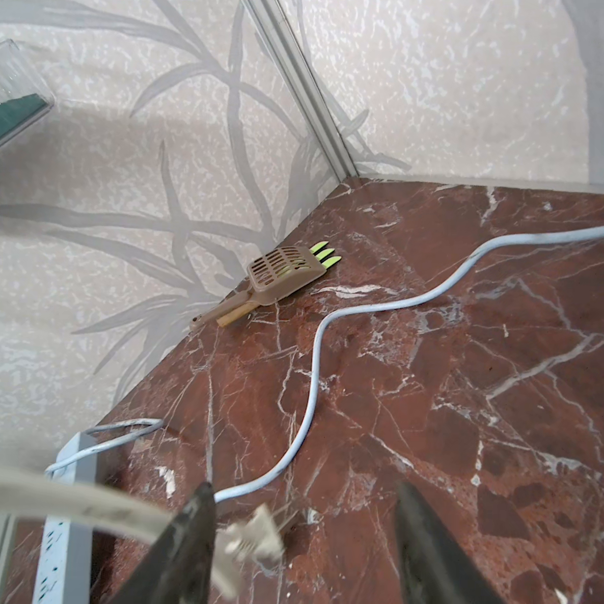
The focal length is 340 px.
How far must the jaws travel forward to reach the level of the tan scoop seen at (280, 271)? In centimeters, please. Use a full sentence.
Along where the gripper points, the separation between its tips and the tan scoop seen at (280, 271) is 35.9cm.
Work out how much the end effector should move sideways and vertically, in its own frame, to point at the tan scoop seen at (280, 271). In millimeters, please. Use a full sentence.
The alignment correction needed for the tan scoop seen at (280, 271) in the gripper frame is 32mm to the left and 83mm down.
